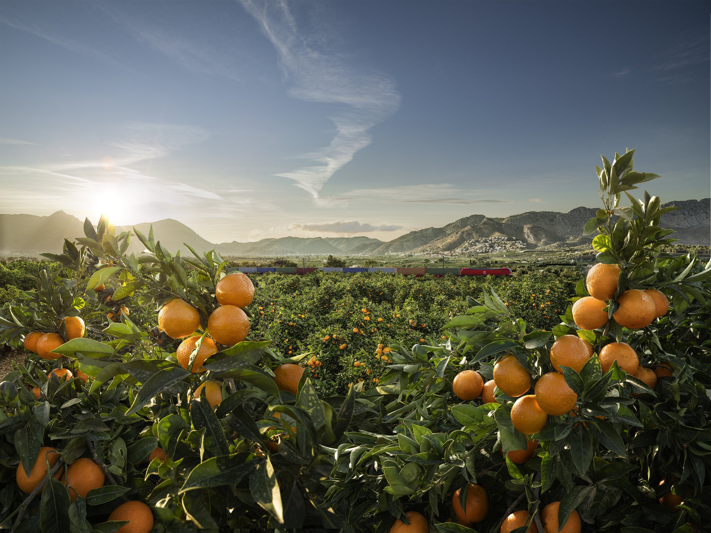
What's the range from the camera to the ripe orange near column 37, row 470 (inches)? Round it. Leave out the unit.
26
What's the actual width across the ripe orange near column 37, row 470 (inches)? Round it. Leave out the unit.
3
Does the green leaf near column 219, row 471 measure less than 0.9 in from side to side?
No
Which object is longer along its longest side, the cluster of oranges near column 628, row 301 or the green leaf near column 219, row 471?
cluster of oranges
